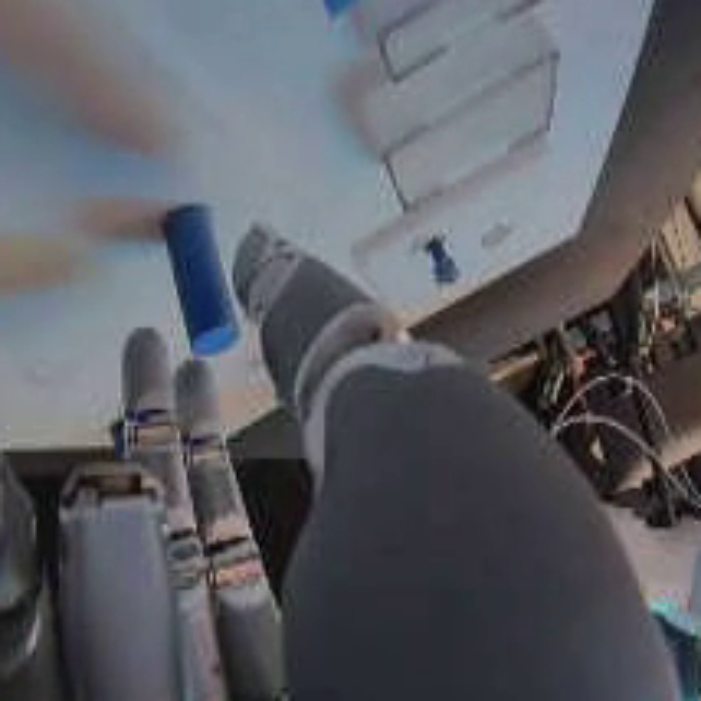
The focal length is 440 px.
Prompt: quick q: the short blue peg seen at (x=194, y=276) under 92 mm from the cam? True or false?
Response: False.

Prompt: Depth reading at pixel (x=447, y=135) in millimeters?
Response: 152 mm.

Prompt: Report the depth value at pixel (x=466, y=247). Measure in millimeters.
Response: 270 mm.

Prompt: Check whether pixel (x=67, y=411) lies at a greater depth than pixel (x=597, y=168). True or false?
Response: False.

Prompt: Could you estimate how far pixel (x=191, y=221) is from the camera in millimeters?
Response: 139 mm.

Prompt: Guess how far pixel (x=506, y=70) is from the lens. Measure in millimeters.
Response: 135 mm.

